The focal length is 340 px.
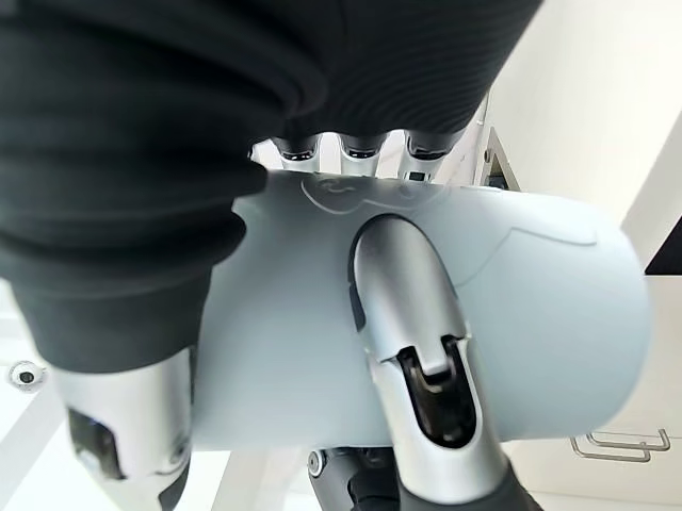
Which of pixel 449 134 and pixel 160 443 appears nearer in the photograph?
pixel 160 443

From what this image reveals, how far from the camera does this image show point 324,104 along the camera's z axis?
77mm

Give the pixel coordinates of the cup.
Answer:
(533,319)

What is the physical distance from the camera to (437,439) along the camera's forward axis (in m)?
0.073

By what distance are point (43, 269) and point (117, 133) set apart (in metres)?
0.025

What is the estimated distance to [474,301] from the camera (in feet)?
0.292

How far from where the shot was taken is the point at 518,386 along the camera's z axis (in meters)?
0.088

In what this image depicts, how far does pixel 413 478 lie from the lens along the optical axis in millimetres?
73

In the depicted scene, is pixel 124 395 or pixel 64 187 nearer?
pixel 64 187

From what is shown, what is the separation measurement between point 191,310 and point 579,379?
0.097 meters

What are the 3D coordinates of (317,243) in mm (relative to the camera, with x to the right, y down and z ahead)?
(-2, -8, 93)

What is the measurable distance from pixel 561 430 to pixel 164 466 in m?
0.102

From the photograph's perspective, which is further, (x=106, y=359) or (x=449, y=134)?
(x=449, y=134)

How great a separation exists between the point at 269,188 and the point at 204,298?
0.043 meters

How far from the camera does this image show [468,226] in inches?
3.66

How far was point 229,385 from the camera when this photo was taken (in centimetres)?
8.9

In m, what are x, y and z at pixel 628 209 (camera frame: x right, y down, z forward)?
(0.276, -0.059, 0.304)

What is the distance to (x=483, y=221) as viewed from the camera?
93mm
